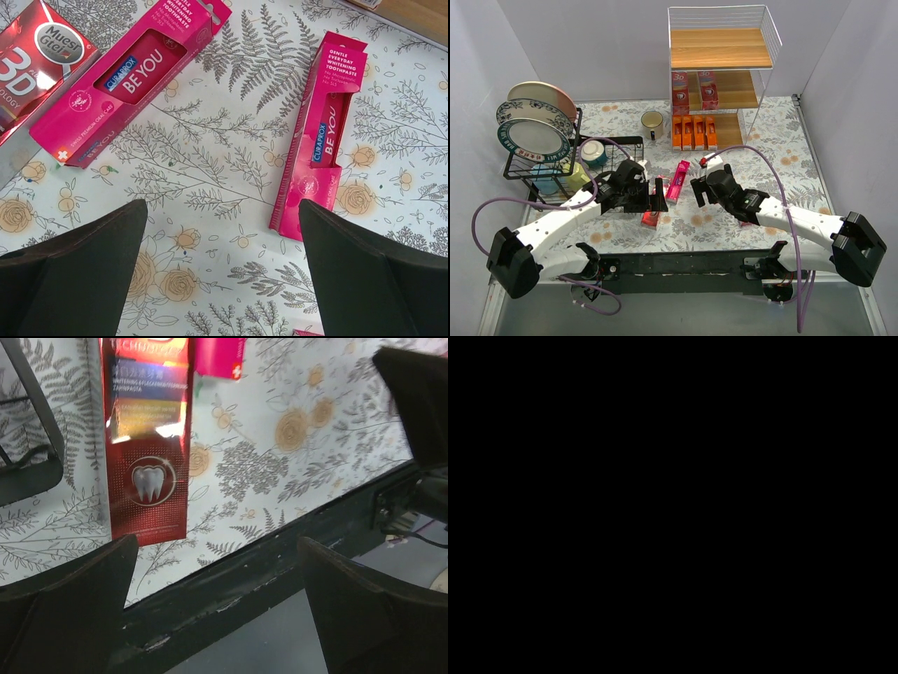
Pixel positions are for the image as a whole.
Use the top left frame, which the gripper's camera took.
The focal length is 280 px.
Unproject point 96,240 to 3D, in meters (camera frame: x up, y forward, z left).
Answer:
(-0.024, 0.093, 0.043)

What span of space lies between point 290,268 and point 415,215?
125 millimetres

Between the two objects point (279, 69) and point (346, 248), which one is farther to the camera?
point (279, 69)

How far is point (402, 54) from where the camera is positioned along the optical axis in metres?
0.256

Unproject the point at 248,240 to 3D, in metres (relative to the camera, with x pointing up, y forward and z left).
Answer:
(-0.059, 0.235, -0.020)

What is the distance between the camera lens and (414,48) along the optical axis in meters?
0.258

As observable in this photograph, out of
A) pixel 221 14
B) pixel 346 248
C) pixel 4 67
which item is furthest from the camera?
pixel 221 14

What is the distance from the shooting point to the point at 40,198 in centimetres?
22.5

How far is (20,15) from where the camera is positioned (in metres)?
0.193

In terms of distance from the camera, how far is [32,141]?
211mm

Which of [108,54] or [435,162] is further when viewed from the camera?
[435,162]

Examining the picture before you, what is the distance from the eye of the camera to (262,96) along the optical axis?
24.4 centimetres

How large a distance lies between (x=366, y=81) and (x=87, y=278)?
0.267 metres

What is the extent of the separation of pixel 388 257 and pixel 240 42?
0.224 m

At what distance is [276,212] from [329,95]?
0.105 meters

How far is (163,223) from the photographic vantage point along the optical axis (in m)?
0.231

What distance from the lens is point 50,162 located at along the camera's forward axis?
228 millimetres
